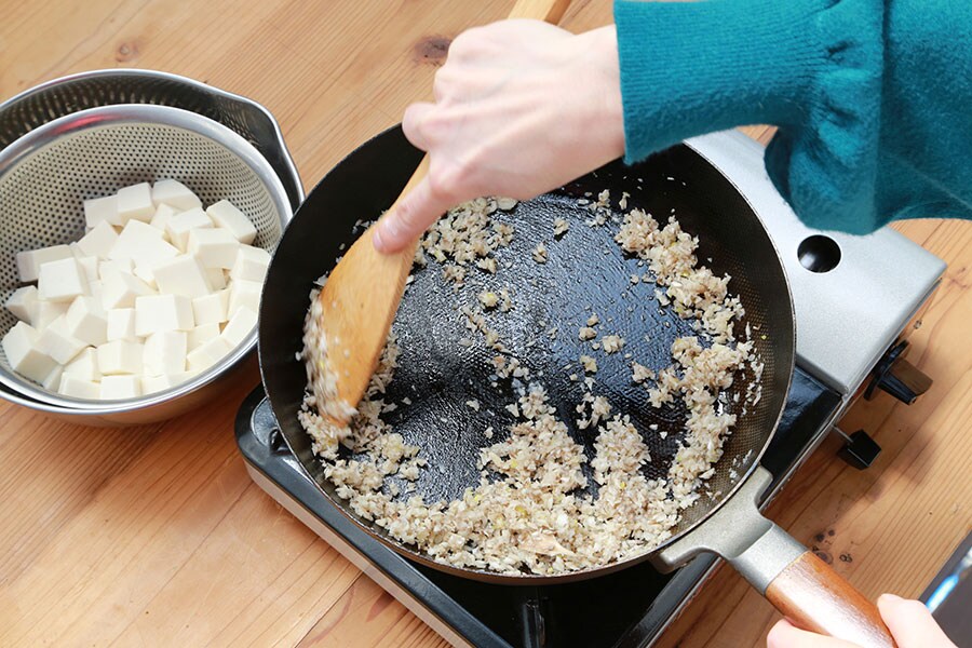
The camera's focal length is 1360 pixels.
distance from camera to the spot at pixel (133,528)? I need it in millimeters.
776 millimeters
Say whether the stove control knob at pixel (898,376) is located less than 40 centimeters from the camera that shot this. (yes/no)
No
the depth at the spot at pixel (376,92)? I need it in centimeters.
87.7 centimeters
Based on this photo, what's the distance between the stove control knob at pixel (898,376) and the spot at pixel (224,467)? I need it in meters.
0.387 meters
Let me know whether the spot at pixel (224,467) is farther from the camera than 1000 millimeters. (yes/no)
No
